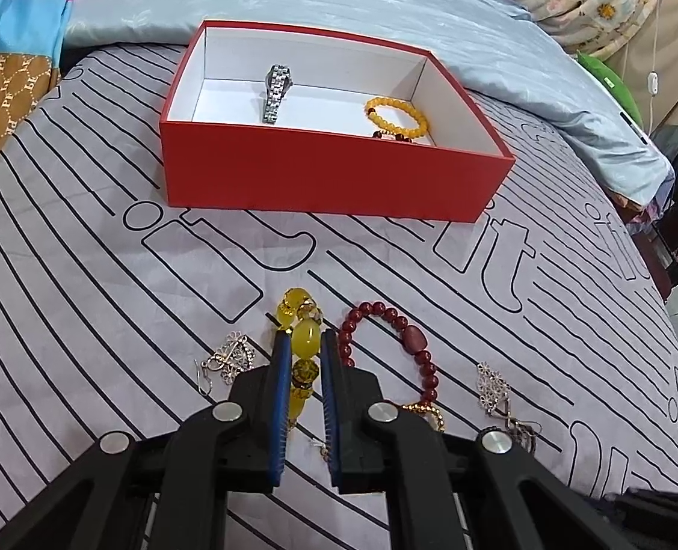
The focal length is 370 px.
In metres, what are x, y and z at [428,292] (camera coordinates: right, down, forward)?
(0.057, 0.012, 0.232)

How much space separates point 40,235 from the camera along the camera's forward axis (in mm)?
173

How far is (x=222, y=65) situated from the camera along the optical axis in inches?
11.84

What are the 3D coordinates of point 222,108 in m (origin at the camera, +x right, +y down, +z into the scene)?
(-0.099, -0.144, 0.286)

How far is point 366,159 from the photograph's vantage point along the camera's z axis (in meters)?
0.207

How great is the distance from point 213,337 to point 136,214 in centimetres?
9.6

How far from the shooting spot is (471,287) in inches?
9.57

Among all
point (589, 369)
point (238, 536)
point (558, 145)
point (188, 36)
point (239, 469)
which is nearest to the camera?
point (239, 469)

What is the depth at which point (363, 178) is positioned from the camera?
0.724ft

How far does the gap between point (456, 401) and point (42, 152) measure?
33.8 centimetres

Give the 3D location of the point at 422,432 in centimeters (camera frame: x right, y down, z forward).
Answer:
(1.9, 3.5, 7.5)

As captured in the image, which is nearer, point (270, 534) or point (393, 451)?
point (393, 451)

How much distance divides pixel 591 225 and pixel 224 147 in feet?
1.211

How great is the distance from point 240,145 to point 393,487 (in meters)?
0.176

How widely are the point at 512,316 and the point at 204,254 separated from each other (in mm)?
206

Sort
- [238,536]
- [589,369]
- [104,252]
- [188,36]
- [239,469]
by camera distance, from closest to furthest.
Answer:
[239,469]
[238,536]
[104,252]
[589,369]
[188,36]

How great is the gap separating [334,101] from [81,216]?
252 mm

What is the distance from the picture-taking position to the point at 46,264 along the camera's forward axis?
166 millimetres

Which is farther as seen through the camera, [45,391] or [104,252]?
[104,252]

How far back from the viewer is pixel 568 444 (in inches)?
7.57

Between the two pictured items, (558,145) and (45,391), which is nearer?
(45,391)

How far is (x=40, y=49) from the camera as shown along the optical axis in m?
0.249

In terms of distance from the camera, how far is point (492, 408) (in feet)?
0.648
